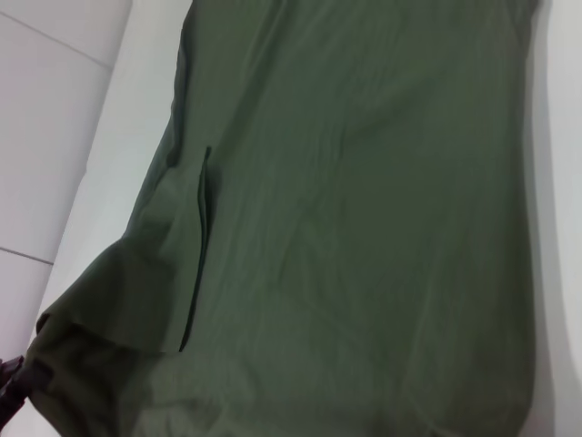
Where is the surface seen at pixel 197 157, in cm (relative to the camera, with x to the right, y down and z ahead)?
(-9.2, -5.9, 51.6)

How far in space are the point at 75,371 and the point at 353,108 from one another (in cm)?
31.1

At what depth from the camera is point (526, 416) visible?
21.2 cm

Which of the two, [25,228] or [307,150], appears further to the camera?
[25,228]

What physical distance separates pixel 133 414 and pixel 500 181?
344 mm

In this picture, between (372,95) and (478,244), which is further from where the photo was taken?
(372,95)

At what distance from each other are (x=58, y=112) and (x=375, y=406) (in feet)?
2.930

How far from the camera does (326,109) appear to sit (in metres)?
0.369

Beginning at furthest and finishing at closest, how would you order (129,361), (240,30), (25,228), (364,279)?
(25,228), (240,30), (129,361), (364,279)

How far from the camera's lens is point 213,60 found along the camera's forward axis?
594 millimetres

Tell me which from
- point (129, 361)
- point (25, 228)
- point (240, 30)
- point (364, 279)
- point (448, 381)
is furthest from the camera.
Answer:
point (25, 228)

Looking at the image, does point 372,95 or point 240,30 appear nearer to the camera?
point 372,95

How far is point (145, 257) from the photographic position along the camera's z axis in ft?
1.671

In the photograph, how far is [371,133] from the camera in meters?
0.320

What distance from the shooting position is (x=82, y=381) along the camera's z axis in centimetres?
45.7

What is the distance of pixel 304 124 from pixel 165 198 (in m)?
0.204

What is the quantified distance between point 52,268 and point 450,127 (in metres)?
0.816

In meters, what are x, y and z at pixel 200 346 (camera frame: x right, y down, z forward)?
(-0.070, 0.091, 0.402)

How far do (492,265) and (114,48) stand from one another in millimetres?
1000

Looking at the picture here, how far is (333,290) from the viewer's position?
0.302 meters

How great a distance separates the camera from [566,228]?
22.1 centimetres

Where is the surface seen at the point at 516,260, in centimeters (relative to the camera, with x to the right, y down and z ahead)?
(9.2, 1.7, 23.2)

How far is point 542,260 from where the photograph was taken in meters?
0.226
